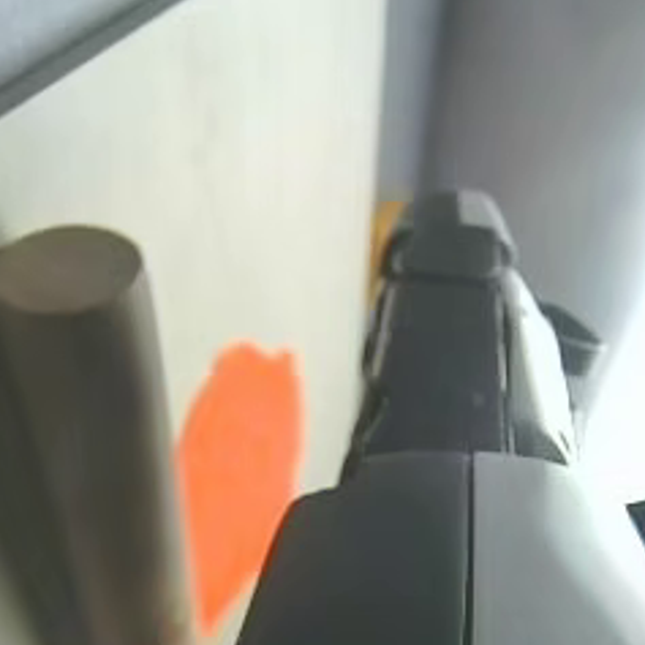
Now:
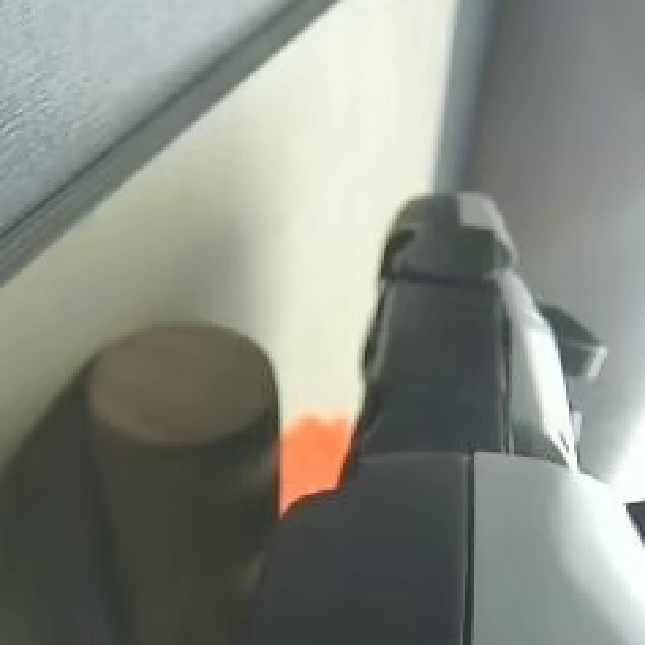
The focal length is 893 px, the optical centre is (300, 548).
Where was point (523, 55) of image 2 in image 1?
[475, 22]
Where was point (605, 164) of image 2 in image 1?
[556, 124]
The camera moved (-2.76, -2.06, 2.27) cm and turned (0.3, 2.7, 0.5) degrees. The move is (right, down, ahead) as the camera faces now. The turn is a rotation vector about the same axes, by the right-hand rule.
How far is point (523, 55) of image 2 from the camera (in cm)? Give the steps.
Same point in image 1: (475, 22)
Lens distortion: small
Without the rotation = (475, 22) rotated by (-0.3, -2.7, -0.5) degrees = (427, 31)
Disparity in x = 427 − 523 = -96 px
Pixels from centre = 427 − 300 = 127 px
Depth = (focal length × move right − pixels from centre × move ahead) / disparity = (893 × (-2.76) − 127 × 2.27) / (-96) = (-2464.68 − 288.29) / (-96) = -2752.97 / (-96) = 28.7 cm
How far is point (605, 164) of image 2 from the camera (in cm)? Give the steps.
Same point in image 1: (556, 124)
Lens distortion: small
Without the rotation = (556, 124) rotated by (-0.3, -2.7, -0.5) degrees = (507, 133)
Disparity in x = 507 − 605 = -98 px
Pixels from centre = 507 − 300 = 207 px
Depth = (focal length × move right − pixels from centre × move ahead) / disparity = (893 × (-2.76) − 207 × 2.27) / (-98) = (-2464.68 − 469.89) / (-98) = -2934.57 / (-98) = 29.9 cm
